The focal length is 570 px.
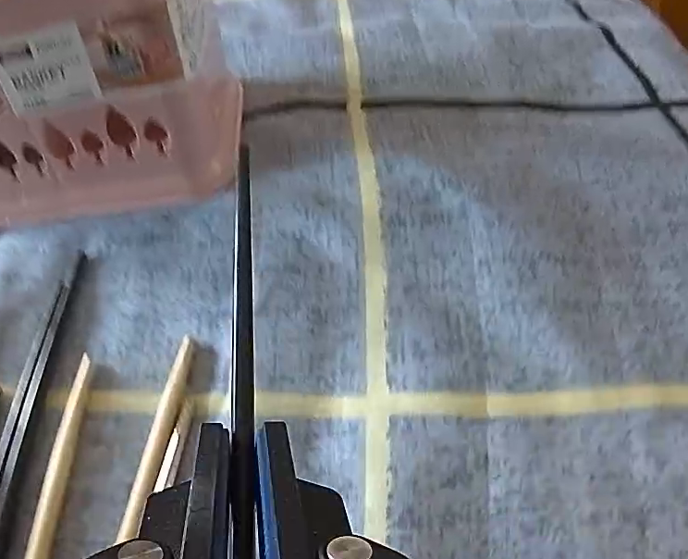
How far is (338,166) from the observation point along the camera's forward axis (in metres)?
0.233

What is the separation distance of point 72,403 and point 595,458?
16.4 centimetres

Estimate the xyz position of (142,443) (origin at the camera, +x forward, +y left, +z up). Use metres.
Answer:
(0.160, 0.060, -0.050)

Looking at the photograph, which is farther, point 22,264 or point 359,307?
point 22,264

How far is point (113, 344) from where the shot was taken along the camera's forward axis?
183mm

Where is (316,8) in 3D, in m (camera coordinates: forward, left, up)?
(0.337, 0.012, 0.173)

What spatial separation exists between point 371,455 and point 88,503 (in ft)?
0.279

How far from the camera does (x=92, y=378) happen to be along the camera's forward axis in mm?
175

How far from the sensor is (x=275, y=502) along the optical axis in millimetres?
90

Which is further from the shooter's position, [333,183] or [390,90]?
[390,90]

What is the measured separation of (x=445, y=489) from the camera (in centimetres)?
14.8

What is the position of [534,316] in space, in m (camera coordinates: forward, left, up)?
(0.181, -0.063, -0.011)

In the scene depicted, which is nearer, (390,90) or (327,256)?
(327,256)

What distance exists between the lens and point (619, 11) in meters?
0.333

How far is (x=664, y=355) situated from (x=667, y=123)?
0.138m

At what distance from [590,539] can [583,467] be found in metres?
0.021

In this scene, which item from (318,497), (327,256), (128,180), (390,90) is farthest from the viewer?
(390,90)

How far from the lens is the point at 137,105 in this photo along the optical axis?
0.198 meters

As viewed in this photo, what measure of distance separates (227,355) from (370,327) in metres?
0.047

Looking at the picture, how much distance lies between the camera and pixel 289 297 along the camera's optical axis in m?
0.191

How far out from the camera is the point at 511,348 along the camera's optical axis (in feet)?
0.572

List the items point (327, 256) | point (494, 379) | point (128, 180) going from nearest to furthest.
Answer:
point (494, 379)
point (327, 256)
point (128, 180)

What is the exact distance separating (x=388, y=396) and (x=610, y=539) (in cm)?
8.0
